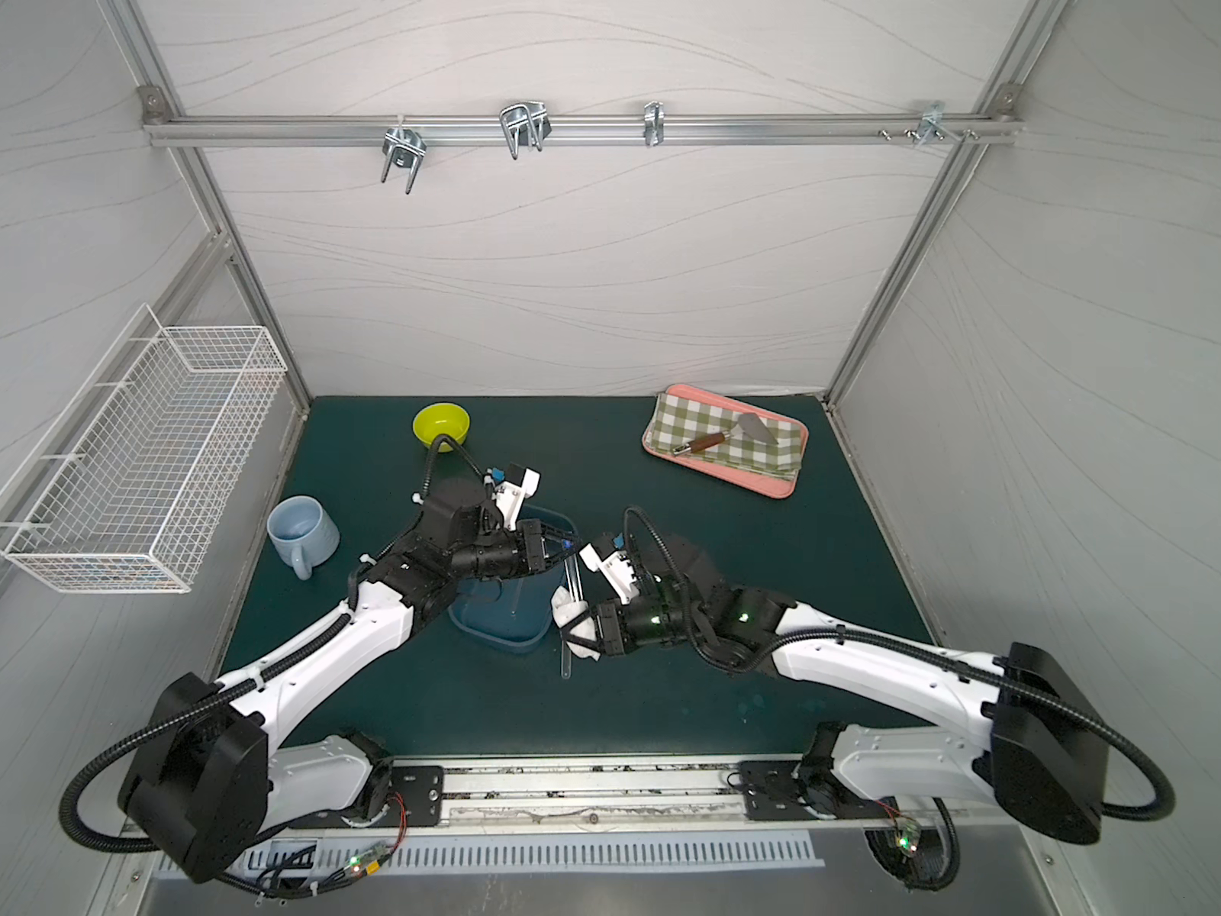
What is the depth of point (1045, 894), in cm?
69.6
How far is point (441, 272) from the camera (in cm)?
104.3
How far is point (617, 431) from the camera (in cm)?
116.7
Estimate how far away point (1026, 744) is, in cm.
40.8
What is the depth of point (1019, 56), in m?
0.76
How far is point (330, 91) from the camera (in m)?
0.80
